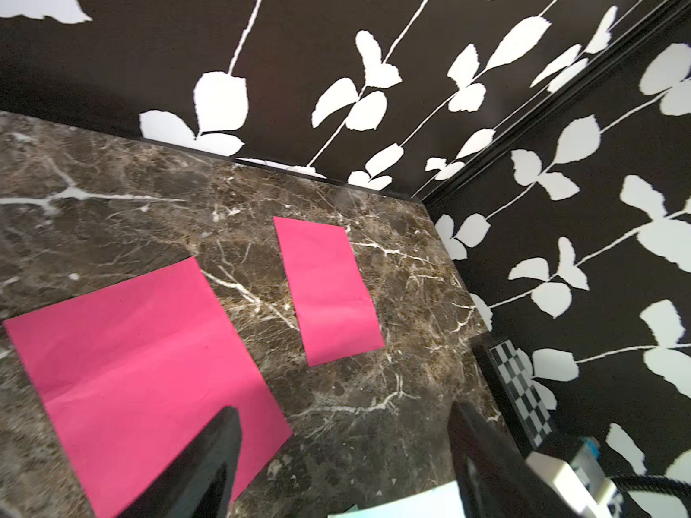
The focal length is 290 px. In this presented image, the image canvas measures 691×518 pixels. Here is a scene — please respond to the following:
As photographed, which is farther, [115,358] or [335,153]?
[335,153]

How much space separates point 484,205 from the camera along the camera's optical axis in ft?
2.68

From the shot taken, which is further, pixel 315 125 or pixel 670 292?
pixel 670 292

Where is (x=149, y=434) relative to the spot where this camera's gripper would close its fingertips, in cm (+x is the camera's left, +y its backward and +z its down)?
(15.7, -13.9, 8.5)

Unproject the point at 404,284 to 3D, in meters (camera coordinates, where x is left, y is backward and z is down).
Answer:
(-0.116, -0.582, 0.047)

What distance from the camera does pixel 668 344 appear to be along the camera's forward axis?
1.923ft

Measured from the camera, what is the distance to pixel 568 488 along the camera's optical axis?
0.20 m

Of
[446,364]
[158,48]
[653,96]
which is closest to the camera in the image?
[158,48]

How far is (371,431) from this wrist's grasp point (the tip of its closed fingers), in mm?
319

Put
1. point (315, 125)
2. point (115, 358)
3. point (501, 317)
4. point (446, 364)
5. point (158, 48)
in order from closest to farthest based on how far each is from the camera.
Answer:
point (115, 358) < point (158, 48) < point (315, 125) < point (446, 364) < point (501, 317)

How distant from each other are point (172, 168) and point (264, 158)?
0.17 metres

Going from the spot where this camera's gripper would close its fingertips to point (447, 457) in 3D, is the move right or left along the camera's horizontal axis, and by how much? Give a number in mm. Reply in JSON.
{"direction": "right", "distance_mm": 151}

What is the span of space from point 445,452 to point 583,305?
49.1 centimetres

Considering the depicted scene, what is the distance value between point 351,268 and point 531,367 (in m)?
0.58

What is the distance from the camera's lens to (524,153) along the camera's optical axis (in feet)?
2.44

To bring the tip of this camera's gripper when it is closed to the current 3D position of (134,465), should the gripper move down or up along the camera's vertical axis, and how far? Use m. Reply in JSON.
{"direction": "down", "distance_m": 0.099}

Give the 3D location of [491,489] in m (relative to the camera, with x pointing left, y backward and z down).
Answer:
(-0.036, -0.074, 0.053)

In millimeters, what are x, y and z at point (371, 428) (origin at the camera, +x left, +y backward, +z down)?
(-32, -374, 202)

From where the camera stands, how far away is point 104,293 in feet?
0.84

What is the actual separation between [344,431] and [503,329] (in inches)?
24.23

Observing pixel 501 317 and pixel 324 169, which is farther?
pixel 501 317

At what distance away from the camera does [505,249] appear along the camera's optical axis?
78.3cm

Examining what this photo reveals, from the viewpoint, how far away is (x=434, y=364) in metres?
0.52

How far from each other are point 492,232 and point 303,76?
0.64m

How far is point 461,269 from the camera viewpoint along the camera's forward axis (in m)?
0.87

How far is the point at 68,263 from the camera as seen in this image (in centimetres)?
25.1

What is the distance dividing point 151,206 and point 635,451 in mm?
977
